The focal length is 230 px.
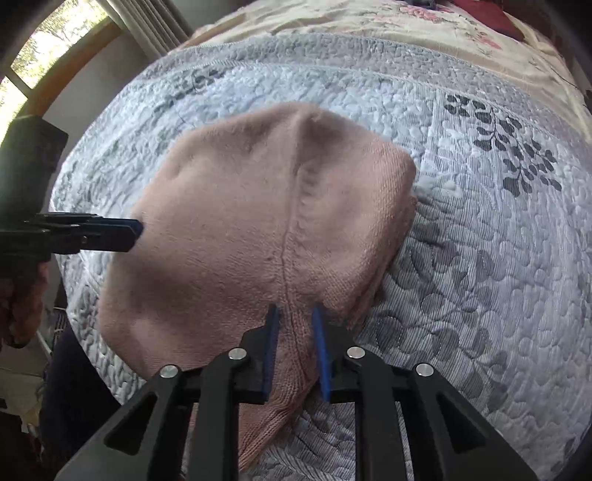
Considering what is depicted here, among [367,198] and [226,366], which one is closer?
[226,366]

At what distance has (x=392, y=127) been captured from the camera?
221 mm

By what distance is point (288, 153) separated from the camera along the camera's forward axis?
14.6cm

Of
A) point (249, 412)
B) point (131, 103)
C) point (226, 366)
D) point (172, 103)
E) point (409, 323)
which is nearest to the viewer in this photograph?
point (226, 366)

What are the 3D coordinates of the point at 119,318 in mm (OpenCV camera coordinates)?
(-159, 60, 152)

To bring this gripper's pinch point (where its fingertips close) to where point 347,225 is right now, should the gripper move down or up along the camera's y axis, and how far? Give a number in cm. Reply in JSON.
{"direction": "up", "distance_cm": 5.2}

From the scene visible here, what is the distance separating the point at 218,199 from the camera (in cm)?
15.2

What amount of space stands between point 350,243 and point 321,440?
0.500 feet

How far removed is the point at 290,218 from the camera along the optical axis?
141 millimetres

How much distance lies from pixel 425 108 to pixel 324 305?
0.290m

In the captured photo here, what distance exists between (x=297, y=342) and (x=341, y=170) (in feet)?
0.369

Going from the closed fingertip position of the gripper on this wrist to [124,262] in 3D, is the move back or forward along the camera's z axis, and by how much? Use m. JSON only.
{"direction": "forward", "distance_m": 0.029}

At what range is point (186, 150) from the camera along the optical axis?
171 millimetres

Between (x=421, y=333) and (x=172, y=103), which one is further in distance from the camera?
(x=172, y=103)

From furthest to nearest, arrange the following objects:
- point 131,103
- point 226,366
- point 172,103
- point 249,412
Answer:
point 131,103, point 172,103, point 249,412, point 226,366

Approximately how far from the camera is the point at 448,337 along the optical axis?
0.129m

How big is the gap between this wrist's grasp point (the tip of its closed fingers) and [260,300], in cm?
2.4

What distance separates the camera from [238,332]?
134 millimetres

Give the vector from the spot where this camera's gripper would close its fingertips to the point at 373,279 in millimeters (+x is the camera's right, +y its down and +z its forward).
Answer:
(47, -20, 6)

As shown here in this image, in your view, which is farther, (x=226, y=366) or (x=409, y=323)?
(x=409, y=323)

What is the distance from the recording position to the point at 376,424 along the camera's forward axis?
1.81 inches

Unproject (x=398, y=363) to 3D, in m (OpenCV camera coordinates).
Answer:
(0.072, 0.079, 0.135)

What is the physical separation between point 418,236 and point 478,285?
6.6 centimetres

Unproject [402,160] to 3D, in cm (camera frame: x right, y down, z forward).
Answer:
(7.3, -6.3, 13.5)

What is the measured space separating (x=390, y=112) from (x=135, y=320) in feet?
1.174

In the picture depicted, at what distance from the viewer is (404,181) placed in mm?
132

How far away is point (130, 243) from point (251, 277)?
3.73 inches
